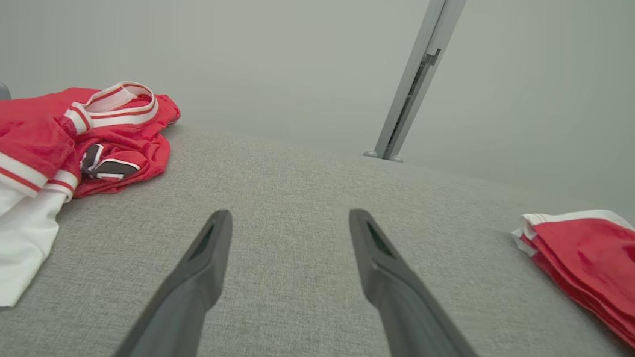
Q: the depth at the spot at x=398, y=28 in metres?
A: 0.665m.
Q: the depth at the spot at x=110, y=241 in metres?
A: 0.199m.
Q: the depth at the spot at x=348, y=262 in metres?
A: 0.233m.
Q: the depth at the spot at x=181, y=97 in metres?
A: 0.724m.
